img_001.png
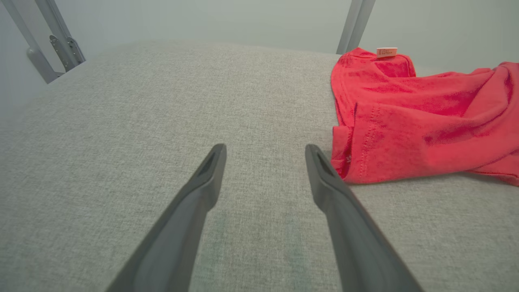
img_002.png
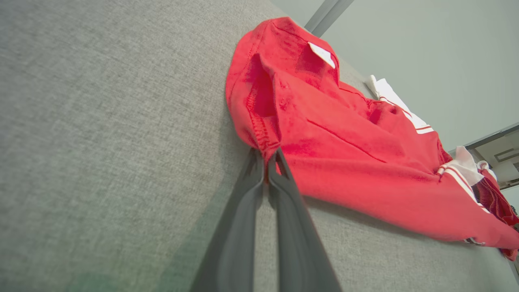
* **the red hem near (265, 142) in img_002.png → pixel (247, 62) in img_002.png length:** 7.5 cm
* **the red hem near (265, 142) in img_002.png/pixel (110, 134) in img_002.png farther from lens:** the red hem near (265, 142) in img_002.png
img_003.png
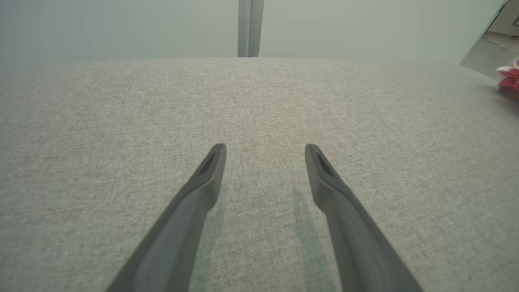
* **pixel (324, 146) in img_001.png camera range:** 18.3 cm
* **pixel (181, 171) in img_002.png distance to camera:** 9.7 cm
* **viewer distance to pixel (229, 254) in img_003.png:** 9.6 cm
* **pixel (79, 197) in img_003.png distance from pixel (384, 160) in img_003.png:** 20.1 cm
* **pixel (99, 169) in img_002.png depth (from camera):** 7.9 cm
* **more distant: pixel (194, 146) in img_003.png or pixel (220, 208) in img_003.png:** pixel (194, 146) in img_003.png
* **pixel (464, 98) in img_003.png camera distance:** 25.7 cm
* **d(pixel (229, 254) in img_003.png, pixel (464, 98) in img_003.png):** 35.0 cm
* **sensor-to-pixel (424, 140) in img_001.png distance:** 15.6 cm
